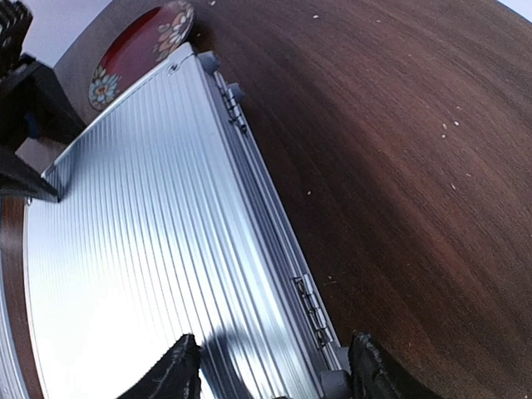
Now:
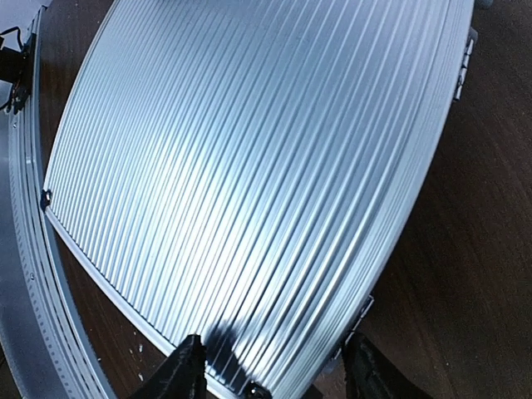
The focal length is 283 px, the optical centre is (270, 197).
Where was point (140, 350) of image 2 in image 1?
out of view
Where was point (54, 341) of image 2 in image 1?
out of view
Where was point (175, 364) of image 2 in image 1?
on the gripper
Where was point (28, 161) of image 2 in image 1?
out of view
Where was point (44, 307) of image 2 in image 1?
out of view
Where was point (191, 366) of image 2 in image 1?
on the gripper
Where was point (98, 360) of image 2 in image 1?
out of view
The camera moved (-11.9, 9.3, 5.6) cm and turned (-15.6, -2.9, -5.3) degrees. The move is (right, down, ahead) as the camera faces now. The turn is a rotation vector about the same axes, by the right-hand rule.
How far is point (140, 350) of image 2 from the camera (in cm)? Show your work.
Match in image 1: out of view, so can't triangulate
Depth by eye ≈ 19.3 cm
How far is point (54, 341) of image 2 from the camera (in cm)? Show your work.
Match in image 1: out of view, so can't triangulate
Depth by eye ≈ 25.9 cm
